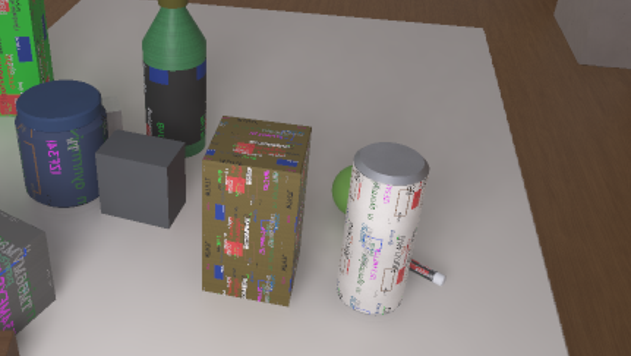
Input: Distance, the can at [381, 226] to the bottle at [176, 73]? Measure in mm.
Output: 275 mm or so.
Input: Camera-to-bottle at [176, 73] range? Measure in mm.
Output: I'd say 660 mm.
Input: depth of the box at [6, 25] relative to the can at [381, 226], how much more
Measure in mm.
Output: The box at [6, 25] is farther by 186 mm.
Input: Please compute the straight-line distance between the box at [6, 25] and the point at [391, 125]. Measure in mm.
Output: About 453 mm, straight-line.
